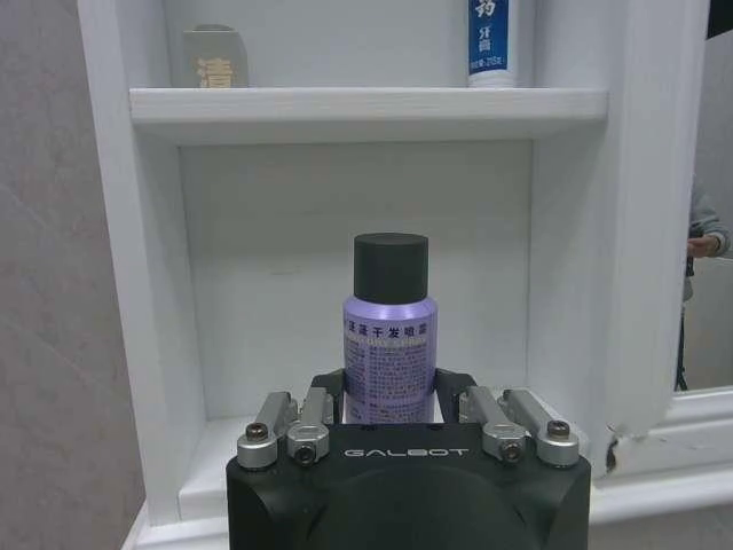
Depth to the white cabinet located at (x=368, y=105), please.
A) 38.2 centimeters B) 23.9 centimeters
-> B
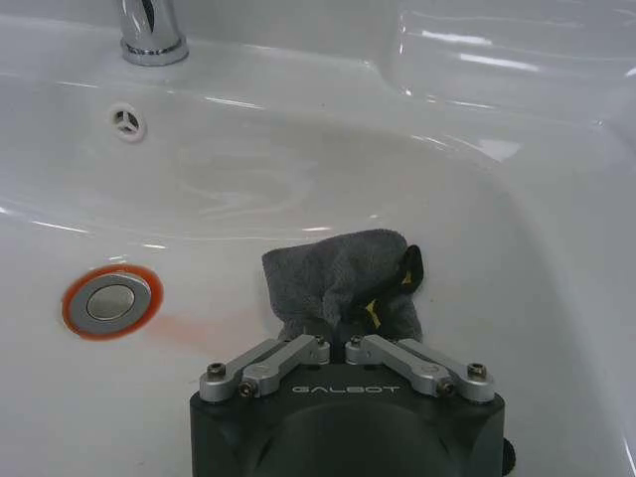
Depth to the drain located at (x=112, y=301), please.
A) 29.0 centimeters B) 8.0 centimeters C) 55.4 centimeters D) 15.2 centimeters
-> A
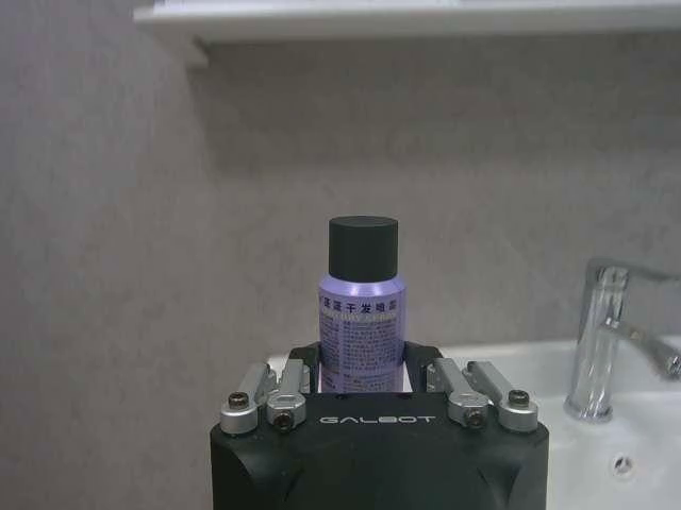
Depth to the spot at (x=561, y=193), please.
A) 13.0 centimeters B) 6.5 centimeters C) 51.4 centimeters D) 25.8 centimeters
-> C
